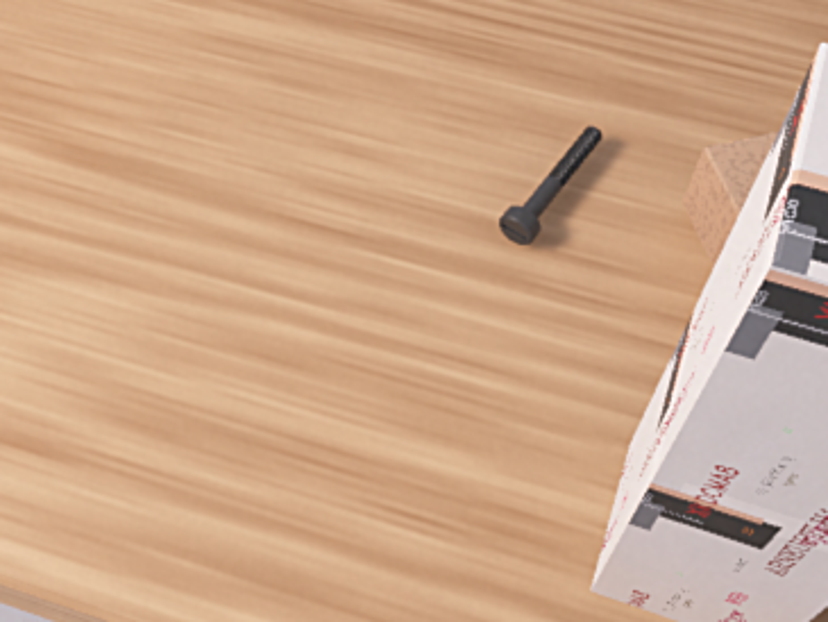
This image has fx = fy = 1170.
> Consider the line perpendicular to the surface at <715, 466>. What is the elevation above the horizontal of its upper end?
0 degrees
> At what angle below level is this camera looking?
60 degrees
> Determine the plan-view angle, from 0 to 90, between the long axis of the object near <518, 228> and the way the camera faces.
33 degrees
